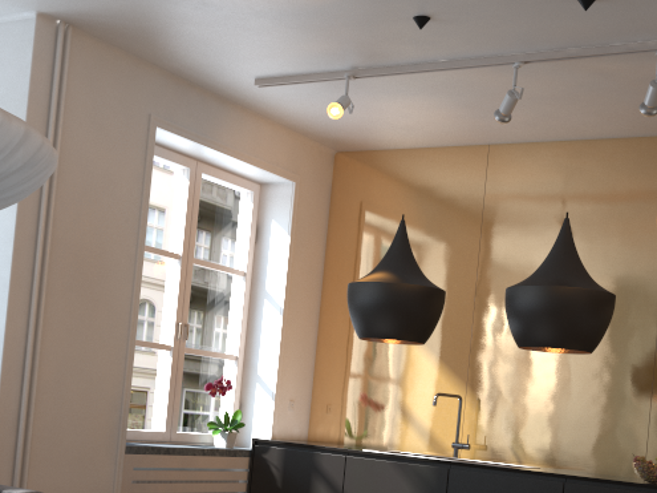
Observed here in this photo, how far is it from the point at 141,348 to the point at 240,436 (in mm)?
44527

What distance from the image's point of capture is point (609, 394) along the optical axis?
6747mm

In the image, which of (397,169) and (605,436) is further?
(397,169)

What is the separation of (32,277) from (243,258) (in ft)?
39.9

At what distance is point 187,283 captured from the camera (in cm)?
685

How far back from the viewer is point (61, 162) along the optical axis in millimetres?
5577

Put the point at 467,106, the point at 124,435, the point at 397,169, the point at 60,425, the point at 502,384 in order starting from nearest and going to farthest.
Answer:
the point at 60,425
the point at 124,435
the point at 467,106
the point at 502,384
the point at 397,169

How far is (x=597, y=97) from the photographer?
6.21 m

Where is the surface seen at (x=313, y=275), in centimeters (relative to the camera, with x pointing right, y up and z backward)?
(-10, -19, -767)

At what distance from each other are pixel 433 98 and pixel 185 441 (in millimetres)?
2397

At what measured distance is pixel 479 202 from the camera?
24.0 ft

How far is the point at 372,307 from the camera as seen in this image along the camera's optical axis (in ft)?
16.0

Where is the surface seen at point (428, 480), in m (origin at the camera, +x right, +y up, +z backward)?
(0.55, -1.28, -6.42)

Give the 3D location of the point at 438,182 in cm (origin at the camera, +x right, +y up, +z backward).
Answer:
(67, 38, -748)

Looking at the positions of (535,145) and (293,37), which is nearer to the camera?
(293,37)

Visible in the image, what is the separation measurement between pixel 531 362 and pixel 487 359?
0.88 ft

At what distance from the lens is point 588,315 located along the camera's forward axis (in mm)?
4508

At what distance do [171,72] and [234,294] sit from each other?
2288 centimetres

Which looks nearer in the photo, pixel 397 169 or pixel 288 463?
pixel 288 463

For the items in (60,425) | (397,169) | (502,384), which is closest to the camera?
(60,425)

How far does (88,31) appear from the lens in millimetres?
5669

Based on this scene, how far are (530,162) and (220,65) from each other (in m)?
2.10

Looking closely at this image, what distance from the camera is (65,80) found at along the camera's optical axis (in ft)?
18.2
